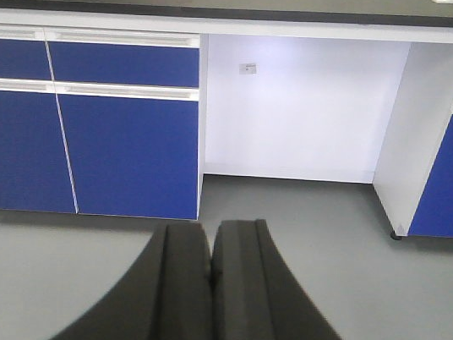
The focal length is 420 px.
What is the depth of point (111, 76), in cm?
109.8
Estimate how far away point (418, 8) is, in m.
1.040
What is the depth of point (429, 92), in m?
1.196
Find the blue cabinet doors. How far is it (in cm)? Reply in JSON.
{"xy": [130, 153], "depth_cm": 121.2}
